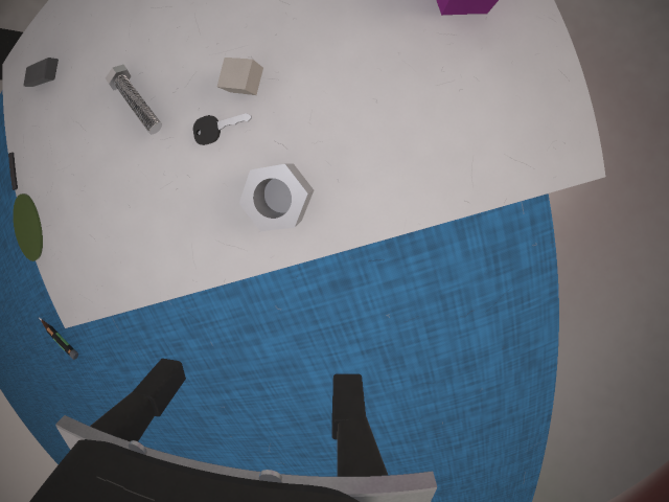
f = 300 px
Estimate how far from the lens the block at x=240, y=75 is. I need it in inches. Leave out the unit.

6.2

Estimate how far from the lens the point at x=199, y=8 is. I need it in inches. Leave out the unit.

6.3

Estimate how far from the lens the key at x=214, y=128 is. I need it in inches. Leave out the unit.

7.2

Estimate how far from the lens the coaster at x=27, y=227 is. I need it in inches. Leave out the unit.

9.3

